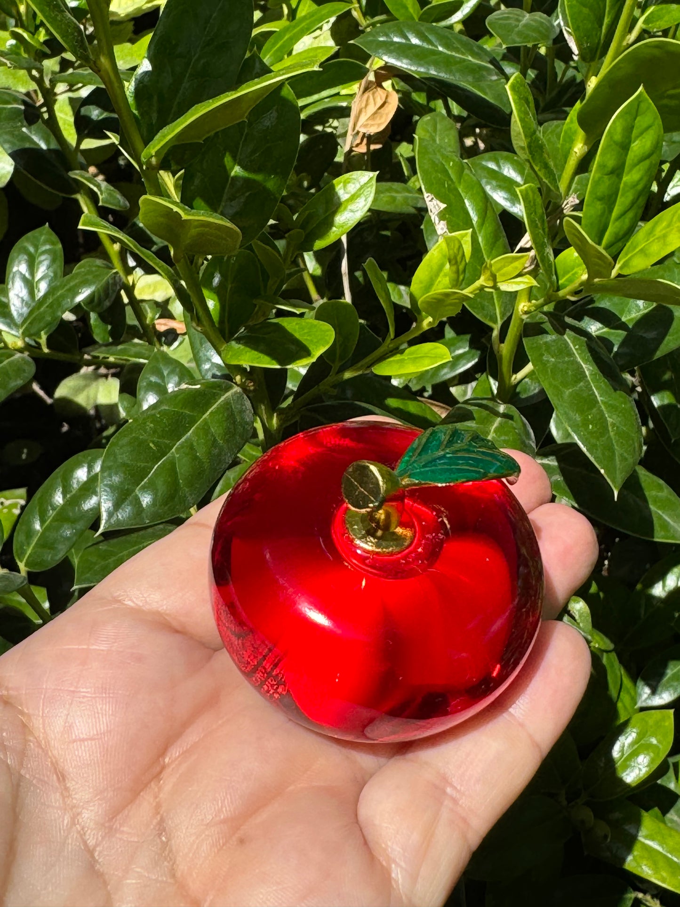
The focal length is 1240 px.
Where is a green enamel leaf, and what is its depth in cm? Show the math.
Position in the image: (452, 458)
Opposite edges: (399, 461), (514, 460)
Size in pixels = sqrt((514 - 399)**2 + (461 - 460)**2) = 115 px
True size ~ 1.9 cm
Distance = focal length * true size / size in pixels = 1240 * 1.9 / 115 = 20.5 cm
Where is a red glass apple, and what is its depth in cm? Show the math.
Position in the image: (370, 596)
Opposite edges: (215, 528), (528, 653)
Size in pixels = sqrt((528 - 215)**2 + (653 - 528)**2) = 337 px
True size ~ 5.8 cm
Distance = focal length * true size / size in pixels = 1240 * 5.8 / 337 = 21.3 cm
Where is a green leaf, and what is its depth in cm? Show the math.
Position in the image: (461, 211)
Opposite edges: (423, 117), (503, 320)
Size in pixels = sqrt((503 - 423)**2 + (320 - 117)**2) = 218 px
True size ~ 4.5 cm
Distance = focal length * true size / size in pixels = 1240 * 4.5 / 218 = 25.6 cm
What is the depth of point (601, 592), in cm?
30.3
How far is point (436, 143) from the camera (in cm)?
26.1
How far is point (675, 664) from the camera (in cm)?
29.7
